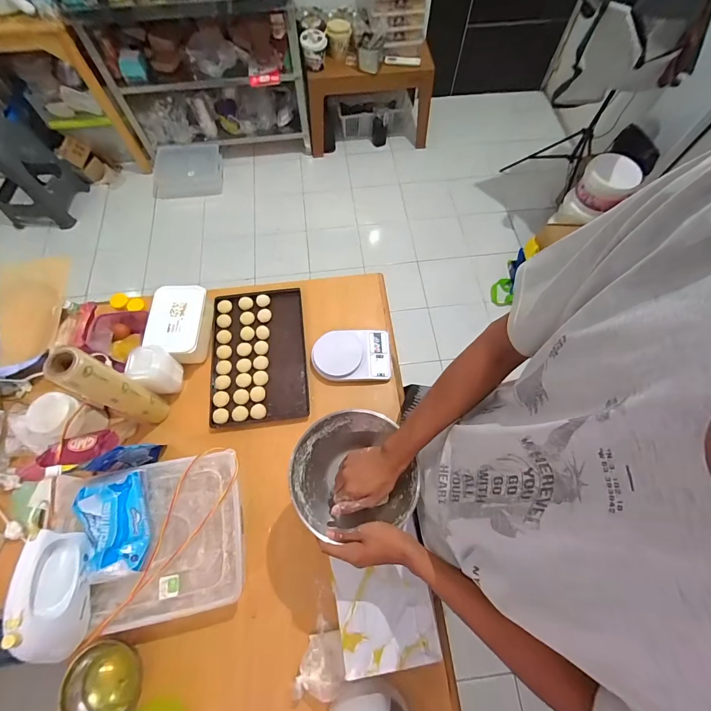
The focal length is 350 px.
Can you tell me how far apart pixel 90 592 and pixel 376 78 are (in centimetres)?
242.1

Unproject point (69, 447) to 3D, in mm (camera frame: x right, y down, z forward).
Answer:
(-555, 179, 679)

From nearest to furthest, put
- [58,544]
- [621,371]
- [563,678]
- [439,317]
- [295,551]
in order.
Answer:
[621,371] < [563,678] < [58,544] < [295,551] < [439,317]

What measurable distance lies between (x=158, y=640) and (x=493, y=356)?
31.22 inches

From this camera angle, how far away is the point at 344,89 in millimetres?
1979

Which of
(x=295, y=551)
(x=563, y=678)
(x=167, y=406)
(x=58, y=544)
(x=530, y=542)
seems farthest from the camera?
(x=167, y=406)

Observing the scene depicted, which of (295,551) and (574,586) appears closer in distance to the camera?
(574,586)

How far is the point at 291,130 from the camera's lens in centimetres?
219.8

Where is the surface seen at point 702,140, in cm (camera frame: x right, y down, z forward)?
(118.8, -73.7, 120.0)

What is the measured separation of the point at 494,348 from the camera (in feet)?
1.581

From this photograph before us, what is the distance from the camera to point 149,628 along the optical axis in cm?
64.3

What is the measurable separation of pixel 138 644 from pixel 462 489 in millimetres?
679

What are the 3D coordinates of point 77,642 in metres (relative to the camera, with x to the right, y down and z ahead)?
(-0.472, 0.487, 0.595)

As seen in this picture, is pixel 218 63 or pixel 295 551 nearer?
pixel 295 551

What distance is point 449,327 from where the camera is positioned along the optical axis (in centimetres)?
184.8

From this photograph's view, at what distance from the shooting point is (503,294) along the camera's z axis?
6.016 feet

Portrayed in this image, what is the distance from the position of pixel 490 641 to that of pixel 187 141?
8.909 feet

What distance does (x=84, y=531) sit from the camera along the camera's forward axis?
65.3 cm

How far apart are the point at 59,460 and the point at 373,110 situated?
7.617ft

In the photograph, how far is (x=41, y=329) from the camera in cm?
89.7

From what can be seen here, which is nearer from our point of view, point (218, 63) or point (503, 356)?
point (503, 356)

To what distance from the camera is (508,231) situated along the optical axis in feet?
6.471

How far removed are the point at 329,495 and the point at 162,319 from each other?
0.587 m
